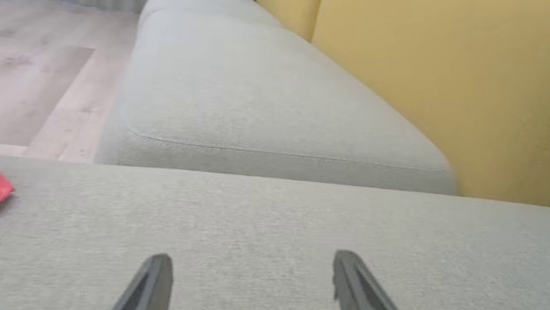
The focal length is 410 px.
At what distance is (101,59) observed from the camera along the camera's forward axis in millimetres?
2037

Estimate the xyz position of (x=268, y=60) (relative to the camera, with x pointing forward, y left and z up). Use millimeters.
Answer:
(910, 16, 194)

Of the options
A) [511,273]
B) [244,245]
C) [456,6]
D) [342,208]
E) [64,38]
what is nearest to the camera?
[244,245]

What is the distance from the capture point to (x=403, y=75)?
3.146 ft

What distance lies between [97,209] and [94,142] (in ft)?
3.362

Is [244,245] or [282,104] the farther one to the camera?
[282,104]

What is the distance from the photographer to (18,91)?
145.9cm

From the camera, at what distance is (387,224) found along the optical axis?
35.5cm

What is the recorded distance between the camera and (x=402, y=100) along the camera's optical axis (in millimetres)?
943

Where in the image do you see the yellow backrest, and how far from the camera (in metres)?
(536, 70), 0.633 metres

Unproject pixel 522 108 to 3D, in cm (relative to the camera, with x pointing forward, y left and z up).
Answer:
(64.3, -36.7, 6.7)

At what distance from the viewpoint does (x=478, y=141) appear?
27.87 inches

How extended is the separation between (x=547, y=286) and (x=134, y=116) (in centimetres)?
50.8

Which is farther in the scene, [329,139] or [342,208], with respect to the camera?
[329,139]

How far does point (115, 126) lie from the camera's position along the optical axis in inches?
22.70

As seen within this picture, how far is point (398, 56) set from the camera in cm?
99.9

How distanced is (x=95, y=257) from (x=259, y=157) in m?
0.346

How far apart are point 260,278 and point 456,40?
71.8cm
